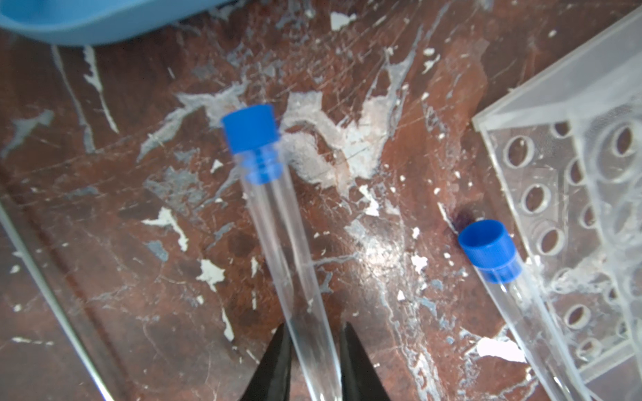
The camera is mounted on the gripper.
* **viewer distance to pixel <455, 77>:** 3.3 inches
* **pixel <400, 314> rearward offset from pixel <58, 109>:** 1.1 inches
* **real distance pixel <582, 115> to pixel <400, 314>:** 3.9 inches
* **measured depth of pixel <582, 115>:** 3.5 inches
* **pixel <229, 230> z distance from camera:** 3.4 inches
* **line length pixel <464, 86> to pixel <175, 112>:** 3.9 inches
